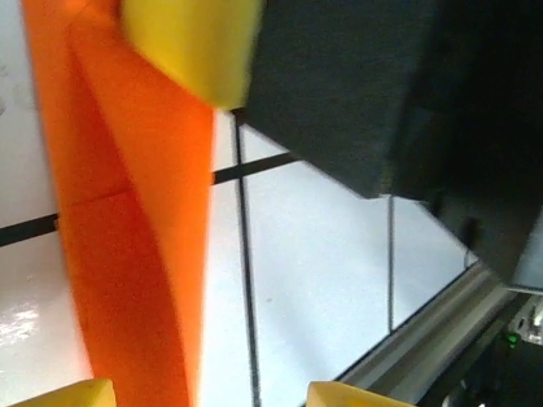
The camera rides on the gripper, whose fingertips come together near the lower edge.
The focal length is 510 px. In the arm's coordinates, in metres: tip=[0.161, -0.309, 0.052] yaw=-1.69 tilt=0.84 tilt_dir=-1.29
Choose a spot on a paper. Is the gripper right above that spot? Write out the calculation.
Paper: at (132, 280)
Spot straight below the gripper: (78, 339)
Offset right in the image ≈ 0.013 m
Offset up in the image ≈ 0.014 m
Image right, in the arm's axes = (cos(yaw), sin(yaw)) = (cos(-1.69), sin(-1.69)) = (-0.119, -0.993)
Image up, in the arm's axes = (-sin(yaw), cos(yaw)) = (0.993, -0.119)
Move = offset right × image right + offset up × image up = 0.013 × (-0.119, -0.993) + 0.014 × (0.993, -0.119) = (0.012, -0.015) m
New position = tip + move = (0.161, -0.309) + (0.012, -0.015) = (0.173, -0.324) m
Distance to move = √(0.012² + (-0.015)²) = 0.019 m
Lined up (within 0.02 m)? 0.019 < 0.02, so yes
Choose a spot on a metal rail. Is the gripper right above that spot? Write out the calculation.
Metal rail: at (403, 355)
Spot straight below the gripper: (78, 339)
Offset right in the image ≈ 0.189 m
Offset up in the image ≈ -0.066 m
Image right, in the arm's axes = (cos(yaw), sin(yaw)) = (cos(-1.69), sin(-1.69)) = (-0.119, -0.993)
Image up, in the arm's axes = (-sin(yaw), cos(yaw)) = (0.993, -0.119)
Move = offset right × image right + offset up × image up = 0.189 × (-0.119, -0.993) + (-0.066) × (0.993, -0.119) = (-0.088, -0.180) m
New position = tip + move = (0.161, -0.309) + (-0.088, -0.180) = (0.073, -0.489) m
Distance to move = √((-0.088)² + (-0.180)²) = 0.200 m
Lined up (within 0.02 m)? 0.200 ≥ 0.02, so no
